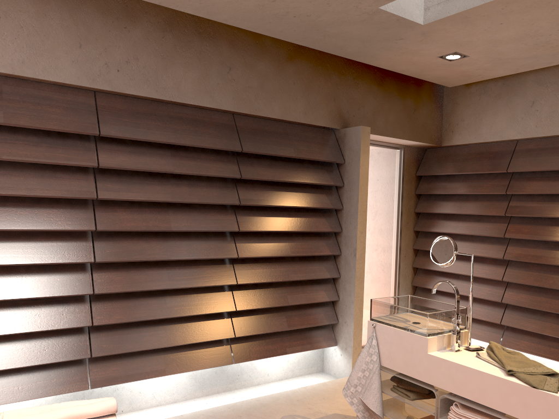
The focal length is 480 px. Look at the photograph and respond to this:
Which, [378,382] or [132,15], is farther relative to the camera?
[132,15]

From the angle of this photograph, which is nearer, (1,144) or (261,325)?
(1,144)

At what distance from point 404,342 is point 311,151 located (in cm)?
175

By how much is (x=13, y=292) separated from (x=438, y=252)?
2.40 meters

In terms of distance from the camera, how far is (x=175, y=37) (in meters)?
3.21

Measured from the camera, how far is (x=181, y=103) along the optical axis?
129 inches

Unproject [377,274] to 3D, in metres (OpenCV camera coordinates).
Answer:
(0.96, 0.64, 4.76)

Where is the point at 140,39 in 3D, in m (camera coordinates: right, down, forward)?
(-0.89, -1.08, 3.07)

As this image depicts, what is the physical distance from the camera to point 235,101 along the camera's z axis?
348cm

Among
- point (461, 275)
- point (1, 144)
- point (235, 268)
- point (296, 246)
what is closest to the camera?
point (1, 144)

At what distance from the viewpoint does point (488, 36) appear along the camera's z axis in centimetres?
319

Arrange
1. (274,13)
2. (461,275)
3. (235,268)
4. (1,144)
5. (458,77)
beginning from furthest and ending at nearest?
(461,275)
(458,77)
(235,268)
(274,13)
(1,144)

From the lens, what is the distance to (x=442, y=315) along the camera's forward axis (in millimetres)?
2547

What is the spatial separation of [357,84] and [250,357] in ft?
7.92

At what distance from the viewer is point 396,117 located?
4453 mm

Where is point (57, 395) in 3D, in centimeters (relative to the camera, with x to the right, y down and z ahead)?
(-128, 107, 279)

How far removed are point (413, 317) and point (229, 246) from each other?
4.65 ft

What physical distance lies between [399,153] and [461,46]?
1.62 meters

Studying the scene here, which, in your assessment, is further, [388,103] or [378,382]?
[388,103]

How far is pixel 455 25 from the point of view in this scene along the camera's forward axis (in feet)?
9.89

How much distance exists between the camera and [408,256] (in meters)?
4.97

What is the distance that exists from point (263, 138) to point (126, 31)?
1179 mm

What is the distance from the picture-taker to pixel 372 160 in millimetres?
4683
